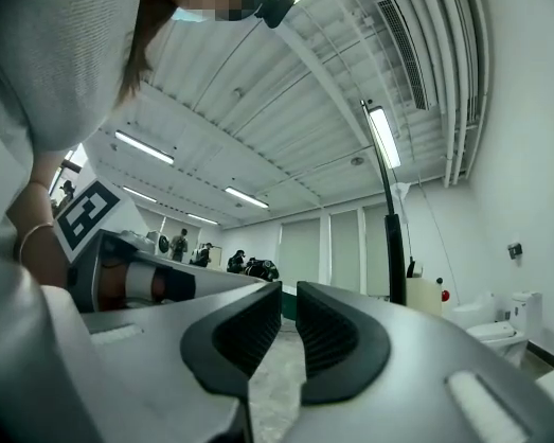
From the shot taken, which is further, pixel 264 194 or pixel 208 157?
pixel 264 194

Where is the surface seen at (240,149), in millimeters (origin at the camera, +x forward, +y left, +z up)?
(2350, 581, 1116)

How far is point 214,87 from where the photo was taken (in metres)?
1.438

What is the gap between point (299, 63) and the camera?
1.123 meters

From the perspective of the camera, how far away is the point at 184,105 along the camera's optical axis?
1.663 m

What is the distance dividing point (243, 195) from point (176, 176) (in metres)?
1.770

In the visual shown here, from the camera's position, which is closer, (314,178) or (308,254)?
(314,178)

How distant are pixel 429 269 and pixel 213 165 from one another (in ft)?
14.277

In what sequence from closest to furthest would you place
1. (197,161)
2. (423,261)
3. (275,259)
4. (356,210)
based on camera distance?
(423,261) → (197,161) → (356,210) → (275,259)

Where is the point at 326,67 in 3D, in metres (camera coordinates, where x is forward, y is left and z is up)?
(1.119, -0.470, 1.514)

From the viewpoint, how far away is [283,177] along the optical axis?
2.990m

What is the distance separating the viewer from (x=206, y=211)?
17.813 ft

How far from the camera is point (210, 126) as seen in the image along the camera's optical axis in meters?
1.963

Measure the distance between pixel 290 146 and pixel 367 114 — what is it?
6.407 feet

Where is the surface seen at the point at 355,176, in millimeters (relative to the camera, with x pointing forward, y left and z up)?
(2789, -1511, 857)

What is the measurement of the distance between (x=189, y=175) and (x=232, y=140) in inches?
70.50

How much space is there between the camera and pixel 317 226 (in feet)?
13.451

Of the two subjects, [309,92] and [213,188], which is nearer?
[309,92]

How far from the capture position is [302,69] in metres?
1.183

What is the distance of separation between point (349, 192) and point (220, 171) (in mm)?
2822

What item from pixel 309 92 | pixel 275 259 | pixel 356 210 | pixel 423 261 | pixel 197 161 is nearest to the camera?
pixel 309 92

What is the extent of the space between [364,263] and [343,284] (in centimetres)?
64.8

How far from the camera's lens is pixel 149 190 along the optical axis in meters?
4.269
